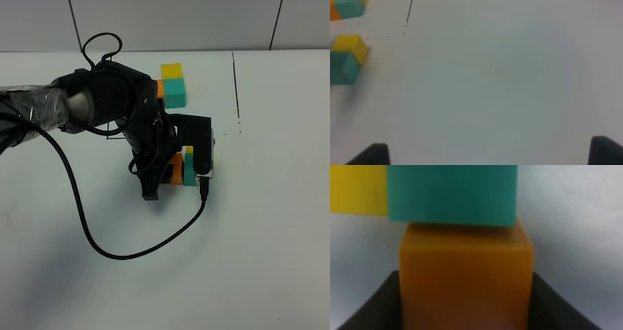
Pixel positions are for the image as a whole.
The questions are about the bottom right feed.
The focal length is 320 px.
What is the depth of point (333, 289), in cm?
16.4
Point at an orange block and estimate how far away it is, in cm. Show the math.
Pixel: (464, 277)
Opposite edges: (399, 274), (531, 274)
Span in the image = 531 − 399 = 132 px
Actual span ≈ 4.0 cm
Distance = focal length × actual span ÷ span in the image = 320 × 4.0 ÷ 132 = 9.7 cm
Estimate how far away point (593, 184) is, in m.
0.133
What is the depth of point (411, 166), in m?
0.100
